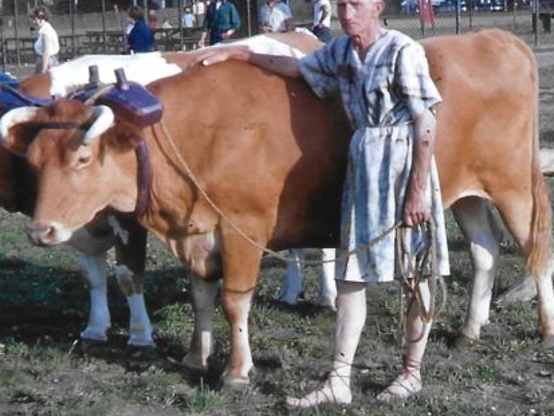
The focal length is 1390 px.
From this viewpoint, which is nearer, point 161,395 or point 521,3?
point 161,395

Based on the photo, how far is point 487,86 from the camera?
6.42 metres

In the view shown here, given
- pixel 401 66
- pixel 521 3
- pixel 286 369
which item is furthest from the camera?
pixel 521 3

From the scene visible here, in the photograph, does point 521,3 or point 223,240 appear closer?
point 223,240

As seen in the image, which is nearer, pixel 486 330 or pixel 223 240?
pixel 223 240

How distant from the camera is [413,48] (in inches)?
219

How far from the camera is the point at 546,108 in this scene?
61.2ft

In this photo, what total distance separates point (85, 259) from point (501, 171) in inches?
85.7

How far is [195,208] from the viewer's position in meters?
6.03

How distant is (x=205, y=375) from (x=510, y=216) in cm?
166

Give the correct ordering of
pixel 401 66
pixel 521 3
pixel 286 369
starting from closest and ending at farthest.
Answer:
1. pixel 401 66
2. pixel 286 369
3. pixel 521 3

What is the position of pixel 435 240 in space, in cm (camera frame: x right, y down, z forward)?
(66, 14, 581)

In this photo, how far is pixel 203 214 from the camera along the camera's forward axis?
6.03 meters

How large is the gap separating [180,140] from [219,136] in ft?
0.56

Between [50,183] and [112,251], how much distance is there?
396 cm

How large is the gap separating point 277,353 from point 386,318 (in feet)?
2.86

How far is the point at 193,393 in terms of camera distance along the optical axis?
607 centimetres

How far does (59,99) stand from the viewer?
5906 mm

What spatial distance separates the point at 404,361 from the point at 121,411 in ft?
4.06

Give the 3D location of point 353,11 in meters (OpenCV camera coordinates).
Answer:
(0.31, -0.78, 5.54)

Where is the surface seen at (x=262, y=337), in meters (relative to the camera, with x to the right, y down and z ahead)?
(-0.08, 0.67, 7.17)

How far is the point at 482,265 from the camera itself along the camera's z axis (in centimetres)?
701

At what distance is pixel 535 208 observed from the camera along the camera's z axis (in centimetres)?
679
